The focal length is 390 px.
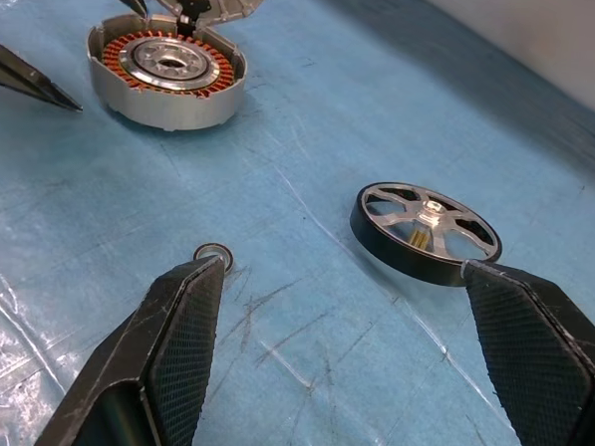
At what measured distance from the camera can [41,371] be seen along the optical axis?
0.468ft

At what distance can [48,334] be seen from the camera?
0.151m

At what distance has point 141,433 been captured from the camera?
6.1cm

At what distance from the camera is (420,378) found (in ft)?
0.598

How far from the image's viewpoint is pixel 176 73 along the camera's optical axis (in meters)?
0.241

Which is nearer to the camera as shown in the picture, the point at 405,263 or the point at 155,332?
the point at 155,332

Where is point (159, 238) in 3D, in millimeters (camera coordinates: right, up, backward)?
(-68, -8, -195)

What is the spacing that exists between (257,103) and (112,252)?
164 mm

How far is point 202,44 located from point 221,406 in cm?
24.1

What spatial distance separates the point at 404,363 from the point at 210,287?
126 millimetres

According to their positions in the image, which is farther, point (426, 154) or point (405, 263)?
point (426, 154)

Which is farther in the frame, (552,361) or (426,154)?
(426,154)

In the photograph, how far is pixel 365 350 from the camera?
0.184 m

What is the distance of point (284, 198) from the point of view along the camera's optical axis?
0.237 m

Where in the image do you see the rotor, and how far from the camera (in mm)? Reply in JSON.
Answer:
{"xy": [426, 233], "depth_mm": 208}

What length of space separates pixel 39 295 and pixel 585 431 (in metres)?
0.181

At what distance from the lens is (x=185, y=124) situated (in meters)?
0.235

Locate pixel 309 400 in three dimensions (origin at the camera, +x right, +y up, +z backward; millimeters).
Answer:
(5, -74, -162)
